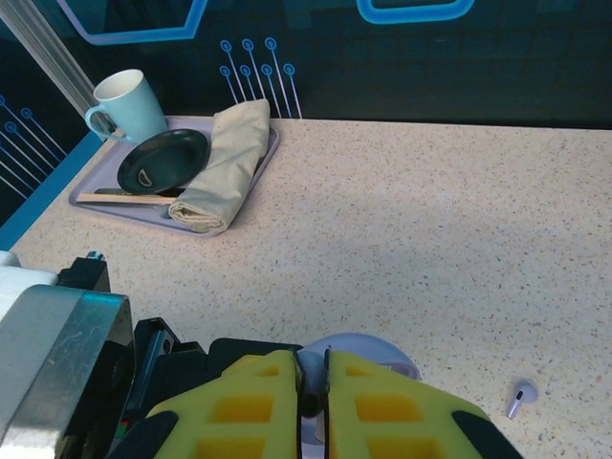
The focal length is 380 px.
1. Compute the depth difference, pixel (179, 15) minus pixel (333, 383). Round it. Use a full sentence.
Along the depth axis, pixel (179, 15) lies beyond pixel (333, 383) by 46 cm.
2. How far does the camera sit from the desk @ (430, 240)? Round it. Use a full sentence.
Seen from the camera, the desk @ (430, 240) lies at a depth of 42 cm.
3. How far is pixel (229, 51) away from the desk @ (430, 240)? Round it. Use a full sentence.
In the real scene, pixel (229, 51) and the desk @ (430, 240) are separated by 40 cm, point to point.
4. What is the depth value of pixel (541, 331)? Round it. Tell me briefly.
The range from the camera to pixel (541, 331) is 34 cm.
